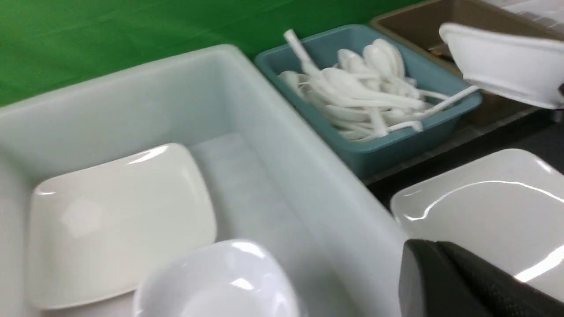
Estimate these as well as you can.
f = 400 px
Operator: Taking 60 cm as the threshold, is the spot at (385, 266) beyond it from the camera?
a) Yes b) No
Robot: b
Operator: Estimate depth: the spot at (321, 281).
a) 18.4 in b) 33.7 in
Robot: a
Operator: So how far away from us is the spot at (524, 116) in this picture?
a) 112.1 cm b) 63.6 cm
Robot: b
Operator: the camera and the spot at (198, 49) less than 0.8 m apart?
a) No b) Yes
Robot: b
